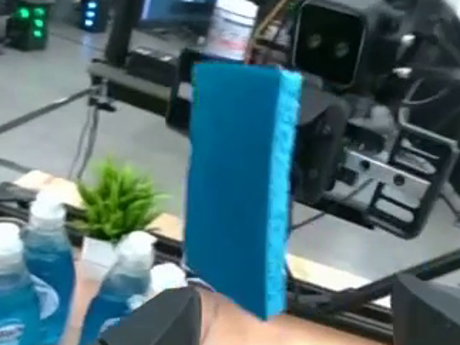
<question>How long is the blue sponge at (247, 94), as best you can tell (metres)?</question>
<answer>0.099 m.</answer>
